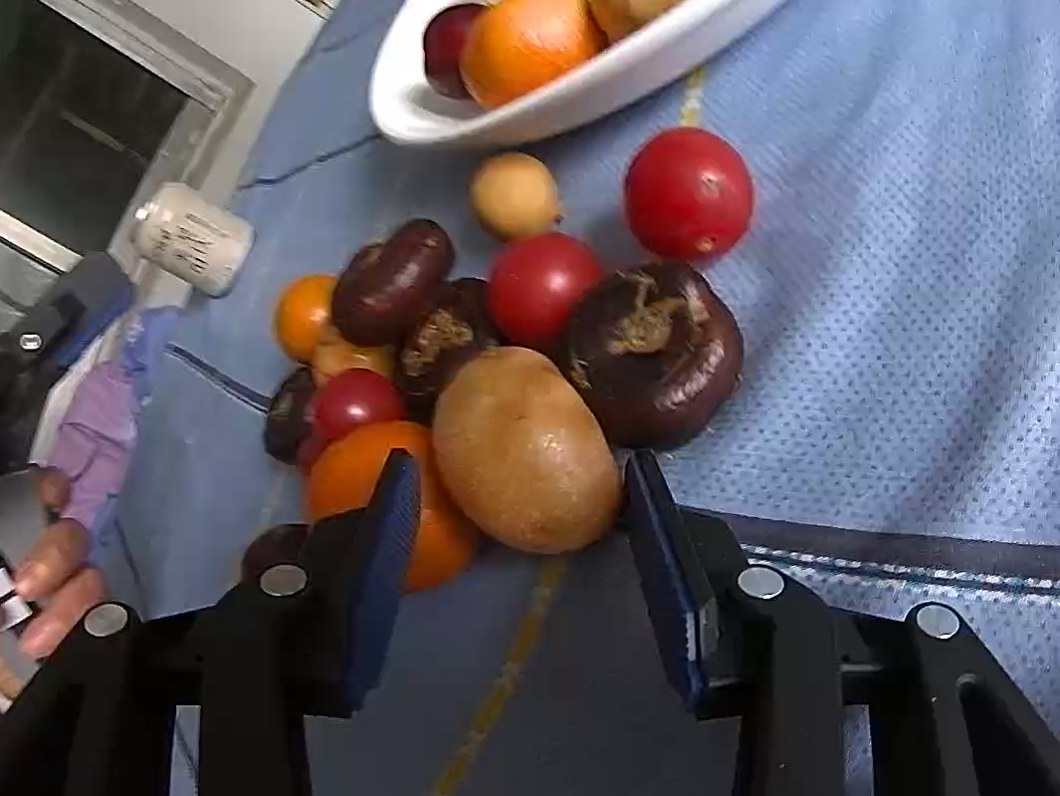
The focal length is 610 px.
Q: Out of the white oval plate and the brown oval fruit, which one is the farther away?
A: white oval plate
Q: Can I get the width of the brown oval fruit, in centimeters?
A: 3.2
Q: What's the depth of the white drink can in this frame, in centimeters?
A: 40.2
